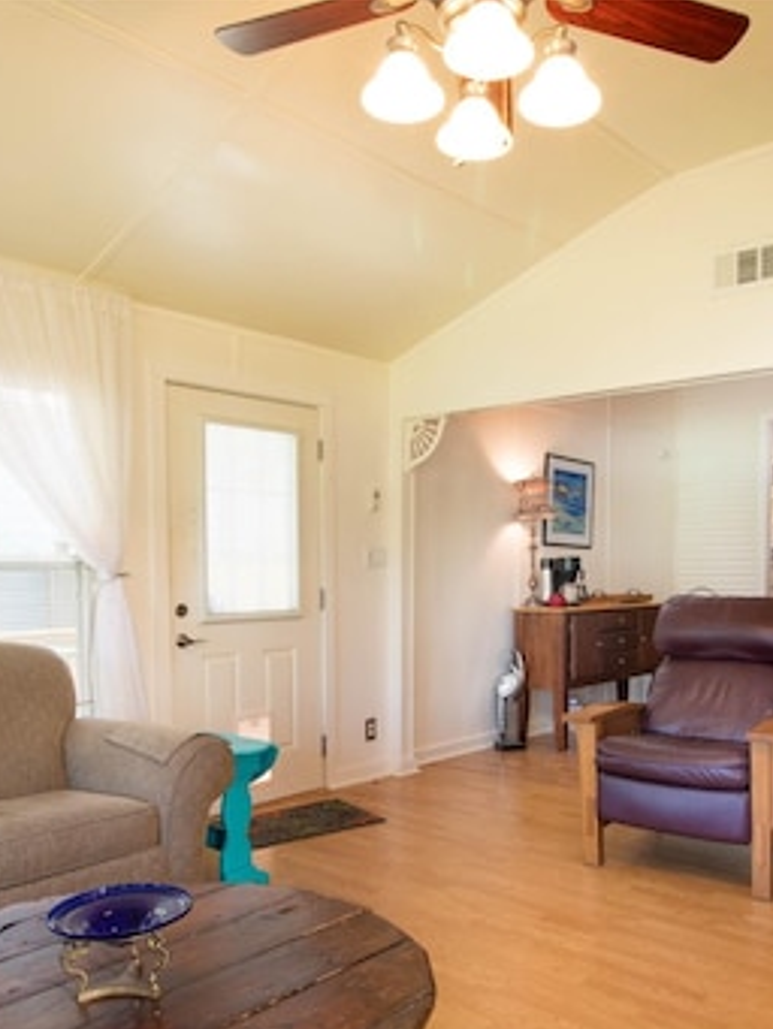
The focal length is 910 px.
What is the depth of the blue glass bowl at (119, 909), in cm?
167.8
